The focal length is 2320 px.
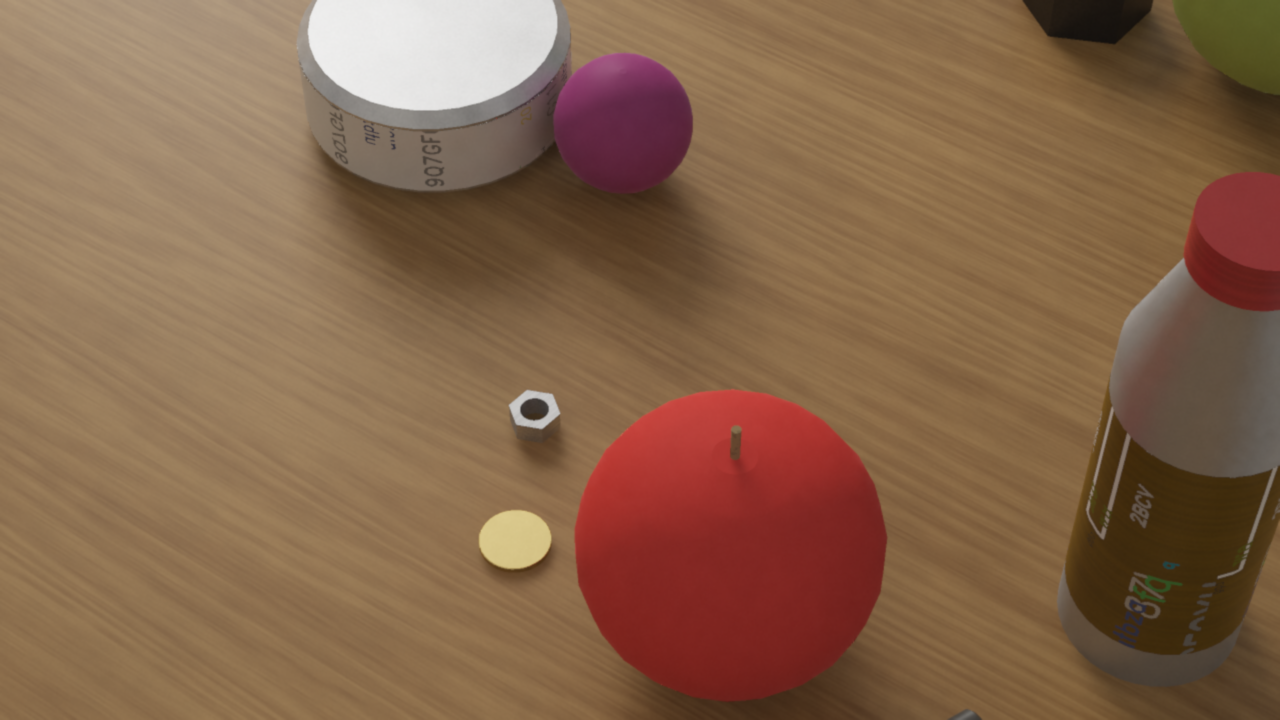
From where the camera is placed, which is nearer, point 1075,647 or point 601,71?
point 1075,647

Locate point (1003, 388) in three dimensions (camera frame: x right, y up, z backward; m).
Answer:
(0.105, -0.008, -0.669)

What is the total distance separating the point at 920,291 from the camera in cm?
69.4

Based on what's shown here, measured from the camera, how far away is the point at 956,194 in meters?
0.720

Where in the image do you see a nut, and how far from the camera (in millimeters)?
[531,406], 660 millimeters

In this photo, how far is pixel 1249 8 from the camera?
70.4 cm

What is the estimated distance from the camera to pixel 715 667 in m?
0.560

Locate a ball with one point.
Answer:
[623,123]

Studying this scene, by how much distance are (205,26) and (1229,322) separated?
39.1cm

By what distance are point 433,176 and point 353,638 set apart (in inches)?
6.38

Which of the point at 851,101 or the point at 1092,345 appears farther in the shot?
the point at 851,101

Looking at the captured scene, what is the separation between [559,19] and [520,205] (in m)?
0.060

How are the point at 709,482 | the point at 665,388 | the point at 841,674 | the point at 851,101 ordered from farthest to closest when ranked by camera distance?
1. the point at 851,101
2. the point at 665,388
3. the point at 841,674
4. the point at 709,482

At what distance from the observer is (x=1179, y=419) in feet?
1.728

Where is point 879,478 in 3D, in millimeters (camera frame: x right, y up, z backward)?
(67, -33, -648)

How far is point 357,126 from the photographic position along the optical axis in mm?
701

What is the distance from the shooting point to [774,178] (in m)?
0.725

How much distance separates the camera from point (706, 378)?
67.1 cm

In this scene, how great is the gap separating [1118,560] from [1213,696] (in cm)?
5.6
